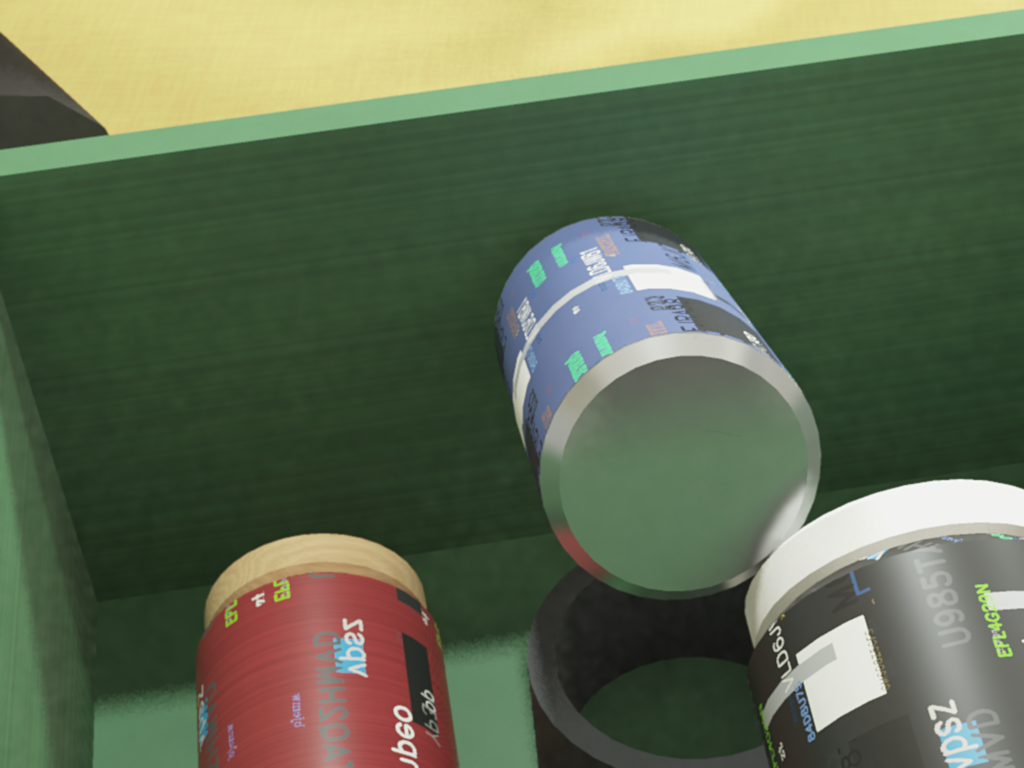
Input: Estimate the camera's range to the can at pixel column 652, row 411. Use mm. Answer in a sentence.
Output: The can at pixel column 652, row 411 sits 458 millimetres from the camera.
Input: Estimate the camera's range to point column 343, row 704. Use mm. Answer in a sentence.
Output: Point column 343, row 704 sits 521 millimetres from the camera.
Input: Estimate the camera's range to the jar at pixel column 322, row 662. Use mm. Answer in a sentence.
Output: The jar at pixel column 322, row 662 sits 531 millimetres from the camera.
